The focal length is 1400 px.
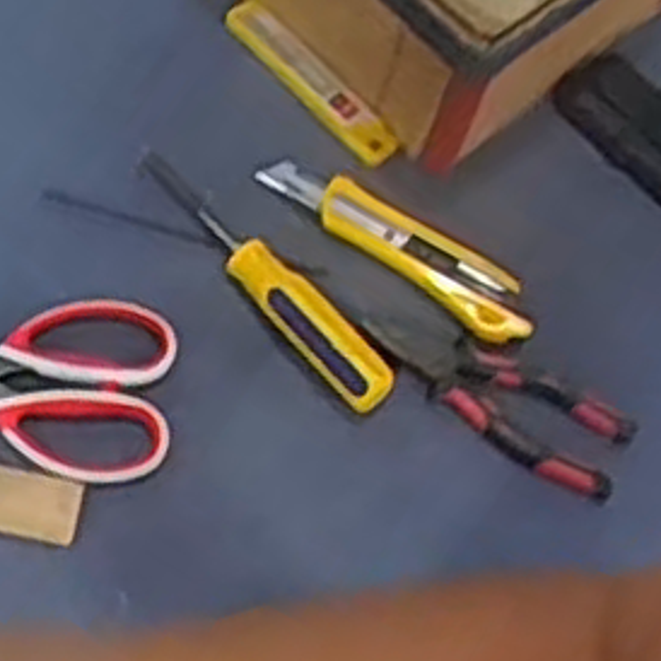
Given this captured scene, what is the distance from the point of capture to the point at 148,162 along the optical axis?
32.28 inches

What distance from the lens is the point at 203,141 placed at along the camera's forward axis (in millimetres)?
818

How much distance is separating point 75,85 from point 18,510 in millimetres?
266

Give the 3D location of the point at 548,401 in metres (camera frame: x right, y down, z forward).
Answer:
(0.118, 0.039, 0.783)

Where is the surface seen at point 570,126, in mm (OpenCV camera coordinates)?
(141, -121, 848)

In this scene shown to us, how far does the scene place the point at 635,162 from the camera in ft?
2.789

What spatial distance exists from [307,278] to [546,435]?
6.16 inches

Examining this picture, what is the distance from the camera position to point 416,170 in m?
0.832

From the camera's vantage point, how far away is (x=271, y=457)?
73.5 centimetres

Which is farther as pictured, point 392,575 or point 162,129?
point 162,129

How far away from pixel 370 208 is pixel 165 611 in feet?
0.856

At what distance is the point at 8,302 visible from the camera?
0.781m

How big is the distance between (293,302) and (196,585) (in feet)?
0.551

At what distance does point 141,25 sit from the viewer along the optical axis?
2.798 ft

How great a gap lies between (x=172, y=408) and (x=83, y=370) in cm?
5.3

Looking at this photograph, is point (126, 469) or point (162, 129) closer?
point (126, 469)

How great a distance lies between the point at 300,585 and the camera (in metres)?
0.719

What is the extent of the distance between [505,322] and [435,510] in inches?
4.79

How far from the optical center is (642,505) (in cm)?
77.8

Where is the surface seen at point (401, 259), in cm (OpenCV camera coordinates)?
(4.0, -4.1, 81.2)

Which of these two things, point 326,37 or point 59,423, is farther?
point 326,37
